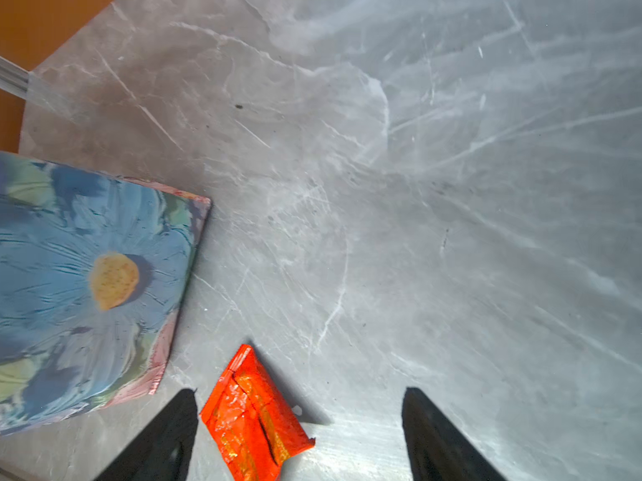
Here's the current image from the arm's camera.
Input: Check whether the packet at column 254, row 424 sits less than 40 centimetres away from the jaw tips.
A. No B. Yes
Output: B.
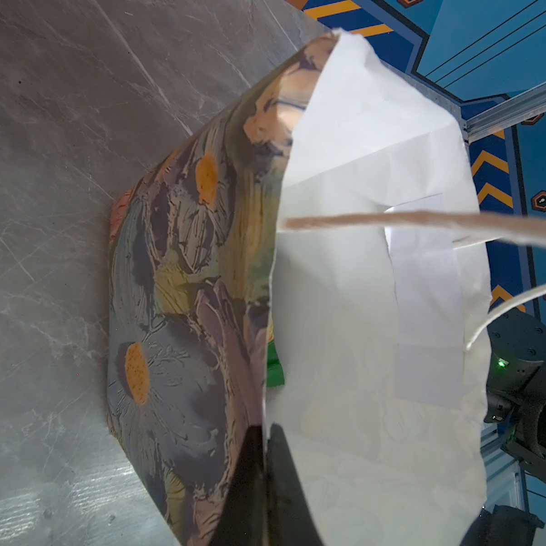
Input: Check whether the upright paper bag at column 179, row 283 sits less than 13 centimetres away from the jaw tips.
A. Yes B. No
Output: A.
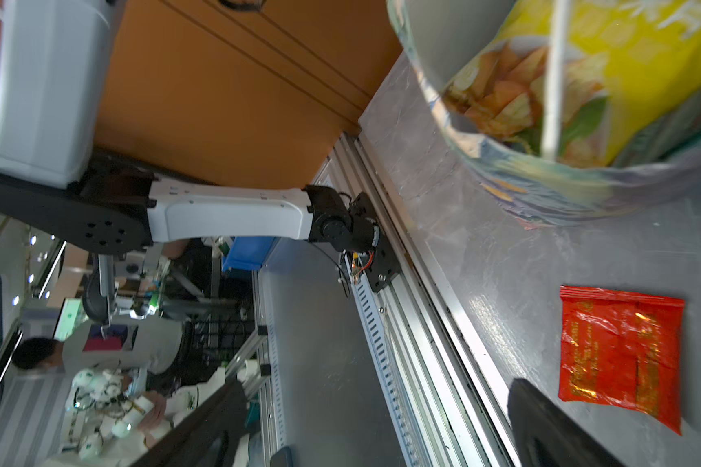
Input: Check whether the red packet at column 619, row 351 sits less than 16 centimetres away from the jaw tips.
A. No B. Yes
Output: A.
